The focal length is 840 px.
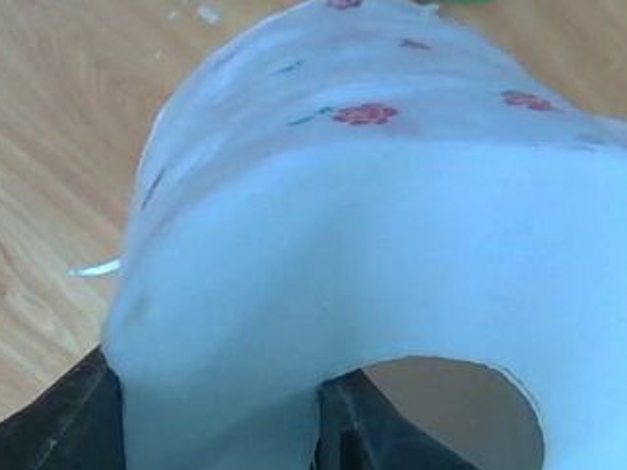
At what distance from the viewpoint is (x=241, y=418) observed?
125 mm

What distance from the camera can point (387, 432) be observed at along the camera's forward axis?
9.9 centimetres

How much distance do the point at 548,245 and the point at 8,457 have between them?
0.077 metres

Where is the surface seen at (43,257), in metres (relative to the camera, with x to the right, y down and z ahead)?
(-0.109, 0.009, 0.330)

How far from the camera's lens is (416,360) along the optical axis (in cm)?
13.2

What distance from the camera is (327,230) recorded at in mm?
116

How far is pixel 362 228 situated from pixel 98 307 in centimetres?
24.6

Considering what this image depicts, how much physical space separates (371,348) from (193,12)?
225 millimetres

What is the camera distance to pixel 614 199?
4.67 inches

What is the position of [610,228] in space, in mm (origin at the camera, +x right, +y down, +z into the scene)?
(42, -1, 120)

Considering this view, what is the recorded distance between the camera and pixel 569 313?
12.4cm

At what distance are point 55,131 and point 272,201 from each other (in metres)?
0.228

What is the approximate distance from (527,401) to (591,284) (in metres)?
0.022

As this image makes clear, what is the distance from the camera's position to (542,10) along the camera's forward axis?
341mm

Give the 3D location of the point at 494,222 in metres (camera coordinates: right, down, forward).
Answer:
(0.025, -0.002, 0.117)

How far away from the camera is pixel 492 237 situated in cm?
11.8

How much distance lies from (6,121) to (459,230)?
9.59 inches

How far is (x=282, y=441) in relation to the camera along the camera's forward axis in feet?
0.418
